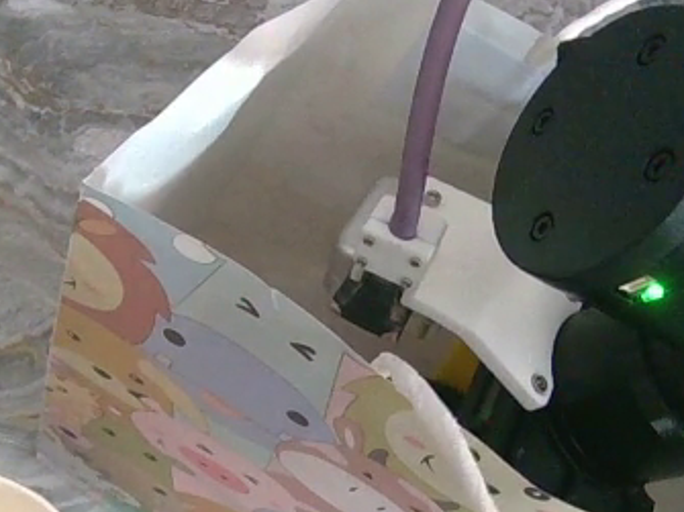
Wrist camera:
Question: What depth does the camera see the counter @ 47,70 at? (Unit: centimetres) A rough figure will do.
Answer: 48 centimetres

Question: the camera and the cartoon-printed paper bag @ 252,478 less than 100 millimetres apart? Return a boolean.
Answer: false

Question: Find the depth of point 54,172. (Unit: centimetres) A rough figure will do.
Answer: 46 centimetres

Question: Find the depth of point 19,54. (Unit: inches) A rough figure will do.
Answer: 19 inches

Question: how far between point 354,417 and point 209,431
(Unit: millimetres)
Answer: 69 millimetres

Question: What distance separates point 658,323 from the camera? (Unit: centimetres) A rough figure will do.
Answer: 16 centimetres

